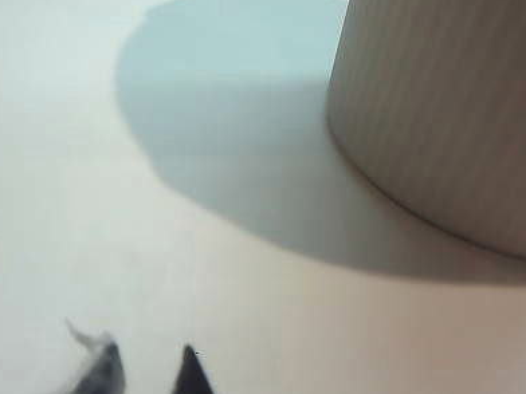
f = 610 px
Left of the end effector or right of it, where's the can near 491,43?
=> Right
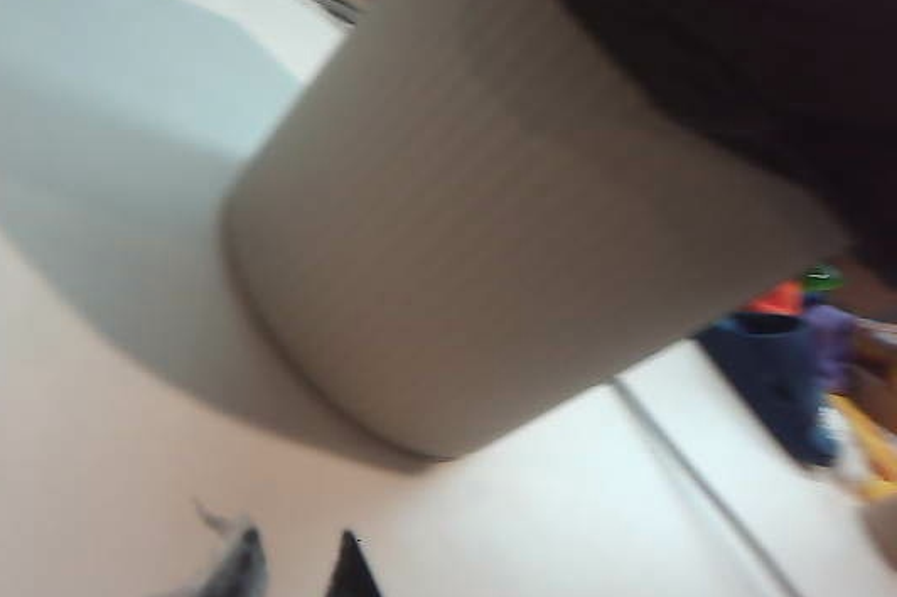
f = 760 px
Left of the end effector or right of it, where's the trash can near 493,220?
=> Right
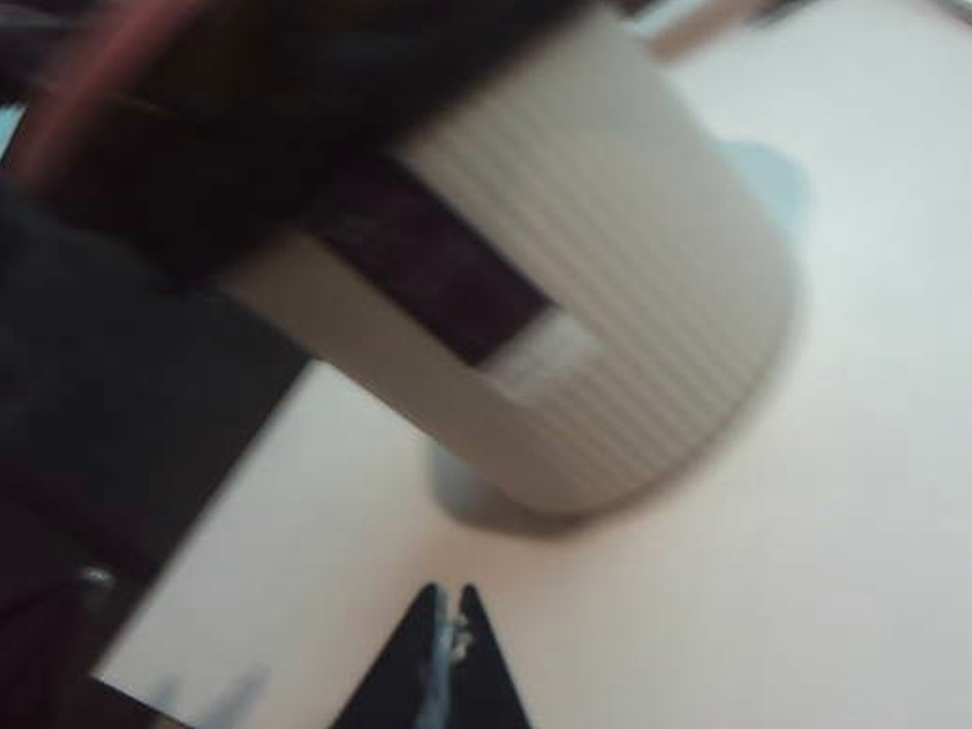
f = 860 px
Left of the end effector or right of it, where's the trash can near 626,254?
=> Right
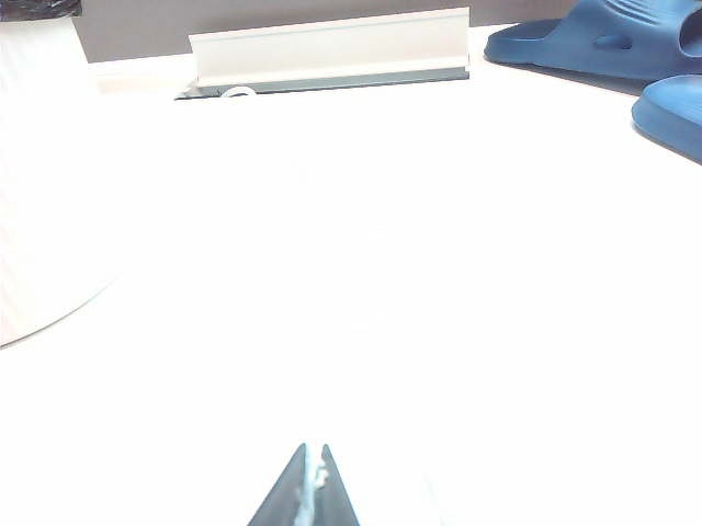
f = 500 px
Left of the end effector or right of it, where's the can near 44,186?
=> Left
